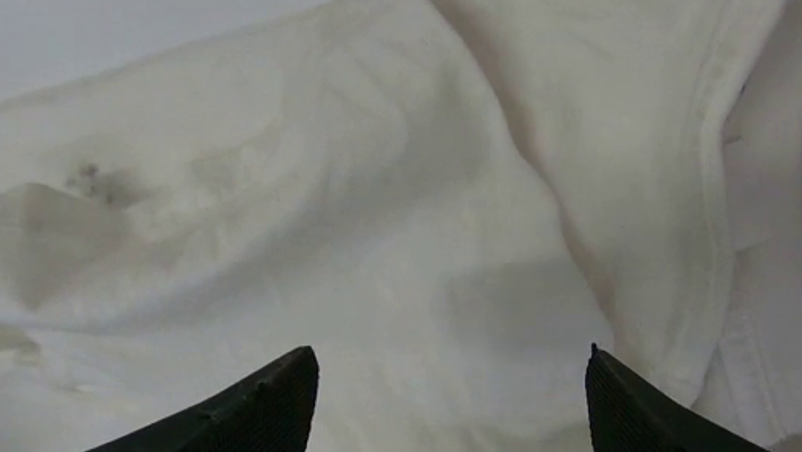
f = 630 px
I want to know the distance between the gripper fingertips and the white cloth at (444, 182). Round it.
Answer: About 8 cm
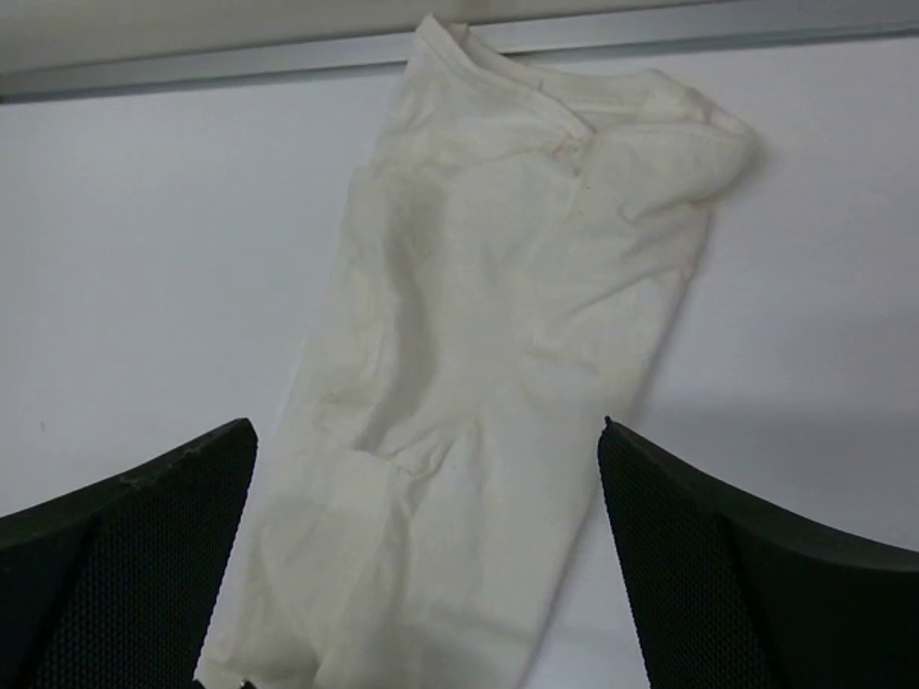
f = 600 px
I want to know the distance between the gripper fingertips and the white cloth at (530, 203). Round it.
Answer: About 24 cm
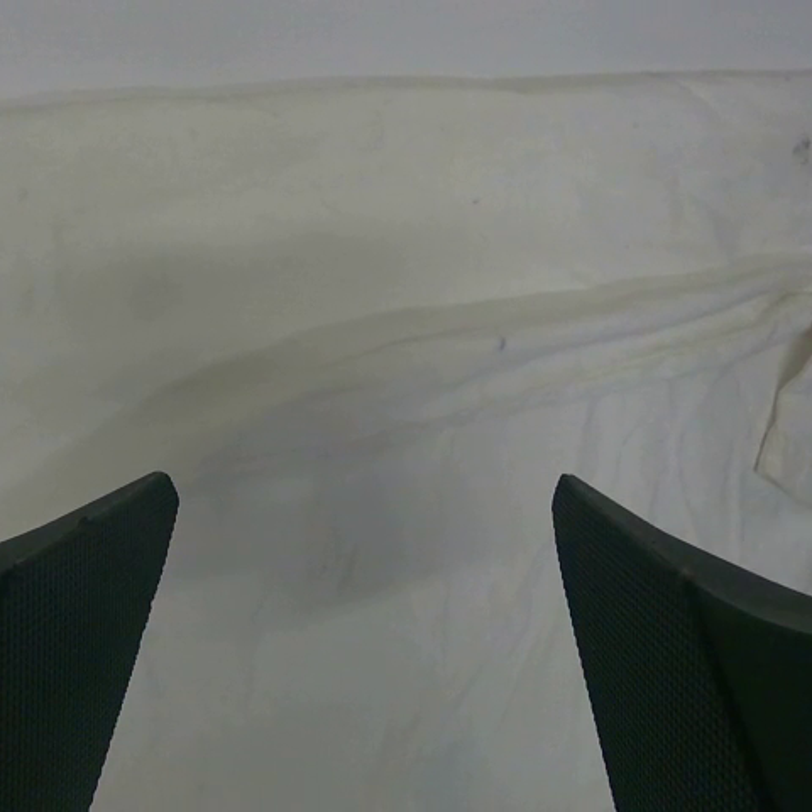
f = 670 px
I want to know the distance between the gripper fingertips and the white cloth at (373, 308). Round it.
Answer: About 12 cm
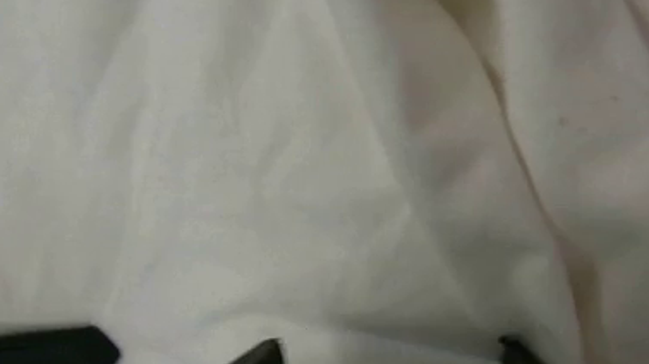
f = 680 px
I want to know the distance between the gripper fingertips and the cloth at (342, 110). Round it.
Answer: About 6 cm
